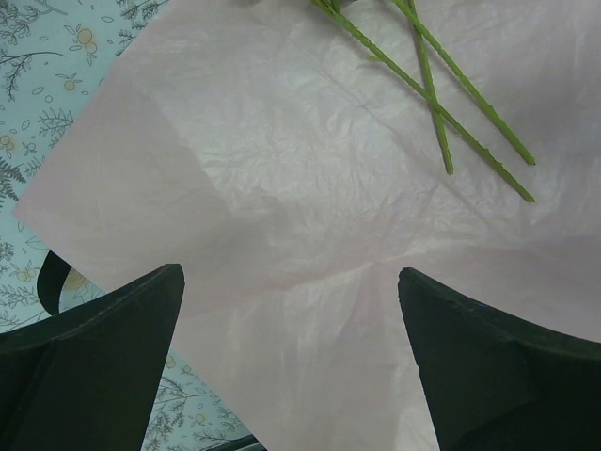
[request] Find the real distance, not the image one, between the spot at pixel (341, 120) and the spot at pixel (63, 76). [centimeters]
[reply] 23.9 centimeters.
[request] Find the real distance, not the image one, between the spot at pixel (158, 361) and the spot at pixel (263, 215). [centimeters]
[reply] 20.1 centimeters.
[request] Find the real distance, not the image one, between the spot at pixel (242, 428) and the spot at pixel (553, 43). [centimeters]
[reply] 44.1 centimeters.
[request] For this image, determine the depth of the spot at pixel (553, 43). [centimeters]
[reply] 29.8 centimeters.
[request] Need the farther of the spot at pixel (341, 120) and the spot at pixel (158, 361) from the camera.
[reply] The spot at pixel (341, 120).
[request] From this vantage point, how far off is the spot at pixel (242, 428)? [centimeters]
[reply] 36.4 centimeters.
